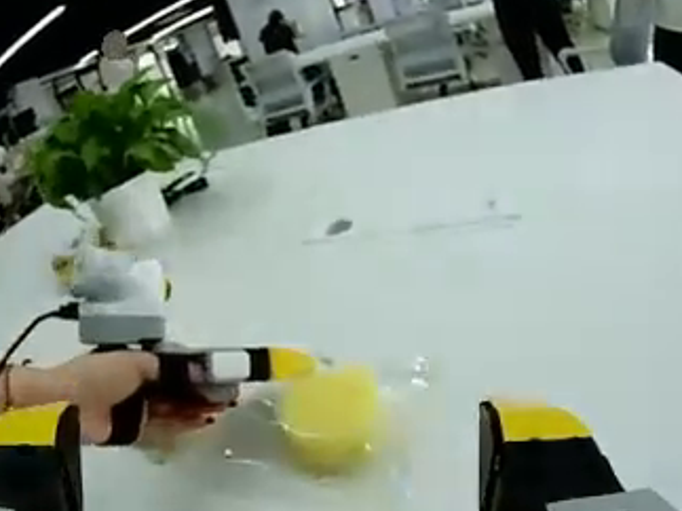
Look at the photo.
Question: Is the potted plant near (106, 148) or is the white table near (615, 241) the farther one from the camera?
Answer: potted plant

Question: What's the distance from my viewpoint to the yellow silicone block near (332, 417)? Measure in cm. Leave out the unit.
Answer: 29.4

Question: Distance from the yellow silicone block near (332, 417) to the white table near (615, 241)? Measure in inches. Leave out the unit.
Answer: 12.9

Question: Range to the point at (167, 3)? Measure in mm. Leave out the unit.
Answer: 4600

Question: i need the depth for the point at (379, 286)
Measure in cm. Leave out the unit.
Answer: 48.0

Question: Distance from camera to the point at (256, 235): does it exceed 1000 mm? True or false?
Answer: False.

